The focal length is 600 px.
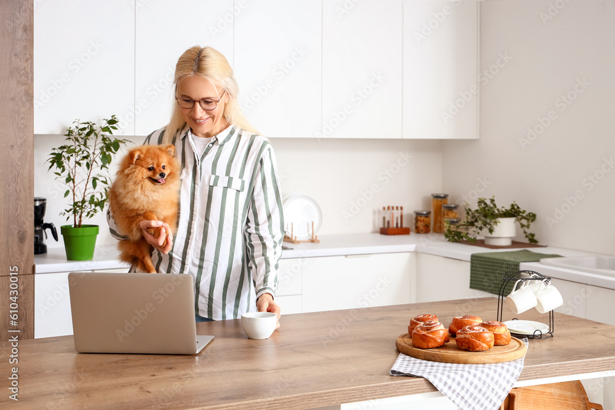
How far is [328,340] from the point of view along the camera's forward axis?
1.43 metres

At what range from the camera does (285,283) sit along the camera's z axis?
10.0 ft

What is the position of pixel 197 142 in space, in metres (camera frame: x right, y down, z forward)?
(-0.31, -0.18, 1.70)

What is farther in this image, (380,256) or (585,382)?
(380,256)

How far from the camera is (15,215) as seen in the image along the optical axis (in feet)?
8.39

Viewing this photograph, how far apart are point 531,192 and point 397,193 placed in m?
0.92

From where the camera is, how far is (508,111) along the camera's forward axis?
135 inches

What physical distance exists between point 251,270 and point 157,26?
172cm

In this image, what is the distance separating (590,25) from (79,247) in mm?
2638

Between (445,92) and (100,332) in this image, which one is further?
(445,92)

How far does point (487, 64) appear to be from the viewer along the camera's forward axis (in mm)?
3588

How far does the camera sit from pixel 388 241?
11.4ft

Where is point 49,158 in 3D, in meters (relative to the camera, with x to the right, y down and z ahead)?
(-1.29, -0.23, 2.98)

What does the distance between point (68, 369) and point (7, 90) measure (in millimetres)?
1737

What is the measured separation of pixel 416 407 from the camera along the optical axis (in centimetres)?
139

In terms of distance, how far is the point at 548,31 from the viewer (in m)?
3.13

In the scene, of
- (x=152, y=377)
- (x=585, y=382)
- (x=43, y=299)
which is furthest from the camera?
(x=43, y=299)

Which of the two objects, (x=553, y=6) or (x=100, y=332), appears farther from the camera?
(x=553, y=6)

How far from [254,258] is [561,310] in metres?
1.50

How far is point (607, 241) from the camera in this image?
2.85 meters

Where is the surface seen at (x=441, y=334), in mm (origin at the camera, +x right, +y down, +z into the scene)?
(291, 283, 1302)

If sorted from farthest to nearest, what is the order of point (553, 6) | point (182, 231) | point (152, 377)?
point (553, 6)
point (182, 231)
point (152, 377)

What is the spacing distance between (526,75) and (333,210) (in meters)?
1.37
